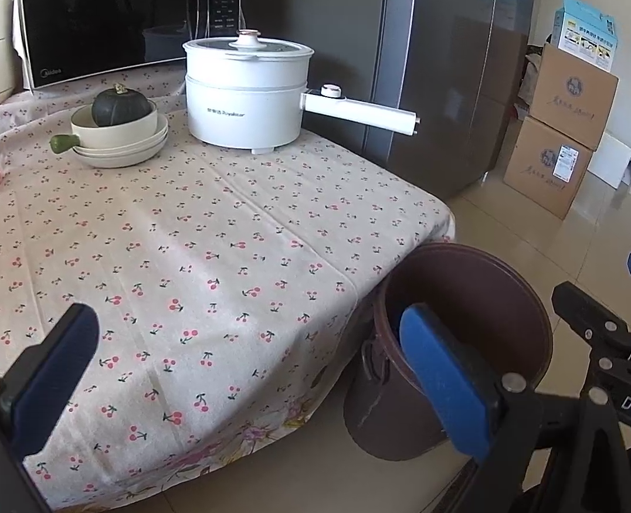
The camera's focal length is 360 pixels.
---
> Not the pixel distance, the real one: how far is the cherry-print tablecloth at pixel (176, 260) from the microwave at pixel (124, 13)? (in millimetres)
approximately 493 millimeters
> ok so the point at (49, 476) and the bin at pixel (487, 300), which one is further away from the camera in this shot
the bin at pixel (487, 300)
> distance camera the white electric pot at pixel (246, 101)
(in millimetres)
approximately 528 millimeters
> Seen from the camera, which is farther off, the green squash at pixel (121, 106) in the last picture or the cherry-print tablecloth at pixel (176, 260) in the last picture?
the green squash
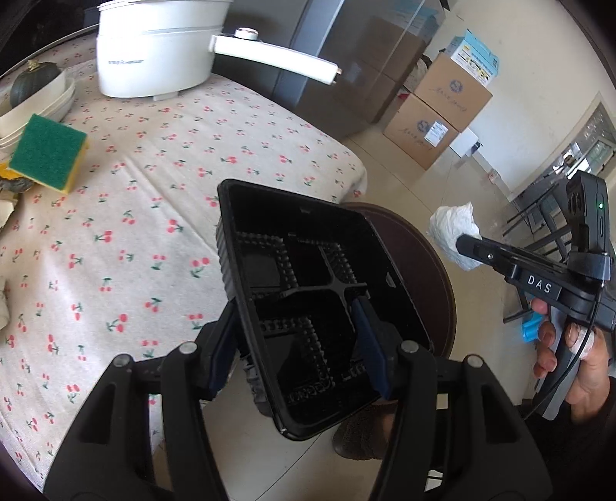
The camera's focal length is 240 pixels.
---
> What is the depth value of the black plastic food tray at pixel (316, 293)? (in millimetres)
approximately 119 millimeters
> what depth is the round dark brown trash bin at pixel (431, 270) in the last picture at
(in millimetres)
approximately 327 millimeters
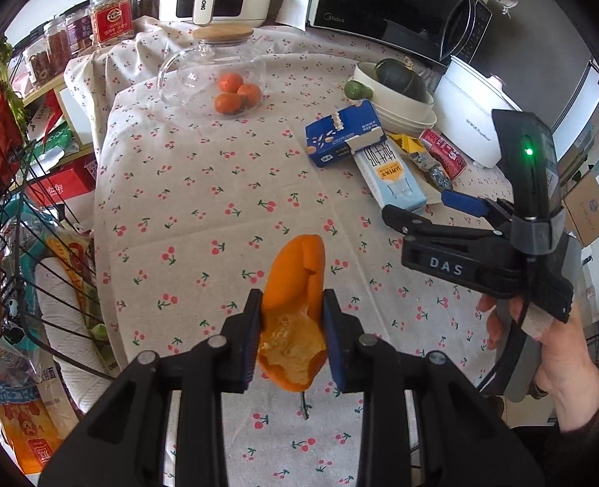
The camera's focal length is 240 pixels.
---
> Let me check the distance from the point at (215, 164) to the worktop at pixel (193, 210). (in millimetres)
approximately 66 millimeters
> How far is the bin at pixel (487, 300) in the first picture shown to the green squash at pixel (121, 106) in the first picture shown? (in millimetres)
approximately 653 millimeters
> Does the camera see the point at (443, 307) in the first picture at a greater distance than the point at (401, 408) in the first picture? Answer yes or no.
yes
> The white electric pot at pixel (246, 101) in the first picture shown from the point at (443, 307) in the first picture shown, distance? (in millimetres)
approximately 463 millimeters
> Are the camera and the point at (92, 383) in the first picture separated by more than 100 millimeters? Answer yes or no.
yes
